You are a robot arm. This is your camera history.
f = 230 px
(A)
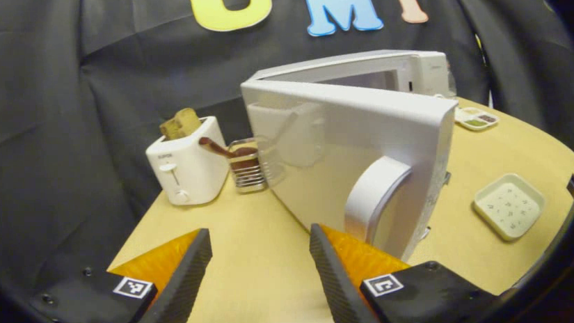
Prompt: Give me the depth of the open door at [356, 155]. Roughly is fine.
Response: It's 16 cm away.

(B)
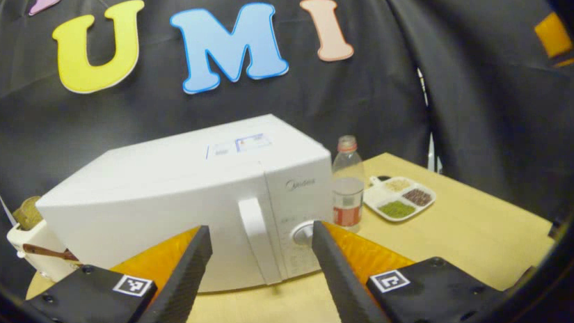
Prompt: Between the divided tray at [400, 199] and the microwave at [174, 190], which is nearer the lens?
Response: Looks like the microwave.

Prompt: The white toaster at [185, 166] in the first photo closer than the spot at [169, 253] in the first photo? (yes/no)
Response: no

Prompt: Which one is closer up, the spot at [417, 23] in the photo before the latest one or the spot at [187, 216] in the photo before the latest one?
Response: The spot at [187, 216] in the photo before the latest one is closer to the camera.

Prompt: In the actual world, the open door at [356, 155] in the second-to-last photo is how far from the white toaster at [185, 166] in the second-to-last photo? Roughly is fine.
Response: ~37 cm

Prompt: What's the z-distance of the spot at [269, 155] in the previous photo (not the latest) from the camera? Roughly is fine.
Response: The depth is 37 cm.

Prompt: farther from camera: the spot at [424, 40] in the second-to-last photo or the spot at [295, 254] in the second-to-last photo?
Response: The farther one is the spot at [424, 40] in the second-to-last photo.

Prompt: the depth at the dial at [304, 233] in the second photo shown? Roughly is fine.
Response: Maybe 28 cm.

